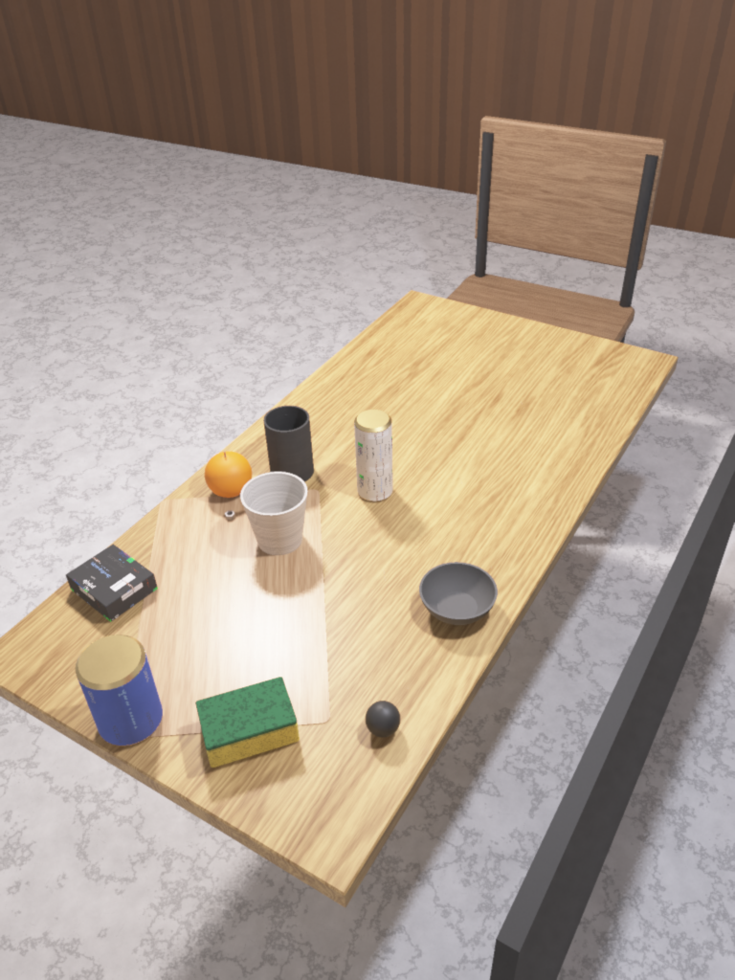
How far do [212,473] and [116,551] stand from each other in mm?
180

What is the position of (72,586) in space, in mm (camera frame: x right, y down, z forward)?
(-391, 127, 1136)

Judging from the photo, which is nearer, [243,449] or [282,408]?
[282,408]

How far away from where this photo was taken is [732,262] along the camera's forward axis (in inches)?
128.33

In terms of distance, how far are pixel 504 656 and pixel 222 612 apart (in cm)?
91.2

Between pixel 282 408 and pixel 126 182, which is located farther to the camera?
pixel 126 182

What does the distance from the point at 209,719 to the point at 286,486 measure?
1.207ft

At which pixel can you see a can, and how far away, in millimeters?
[373,455], 1210 millimeters

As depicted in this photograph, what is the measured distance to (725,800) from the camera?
5.204ft

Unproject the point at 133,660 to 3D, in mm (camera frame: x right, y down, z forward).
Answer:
(-249, 182, 915)

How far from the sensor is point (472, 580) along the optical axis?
111.9 centimetres

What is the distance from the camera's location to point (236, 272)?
3.321m

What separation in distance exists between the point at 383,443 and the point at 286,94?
3349 mm

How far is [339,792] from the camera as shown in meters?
0.911

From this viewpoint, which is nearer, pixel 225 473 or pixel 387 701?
pixel 387 701

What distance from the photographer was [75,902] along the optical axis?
147.7 centimetres

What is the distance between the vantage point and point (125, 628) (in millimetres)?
1096

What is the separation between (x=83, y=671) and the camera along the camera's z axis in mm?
906
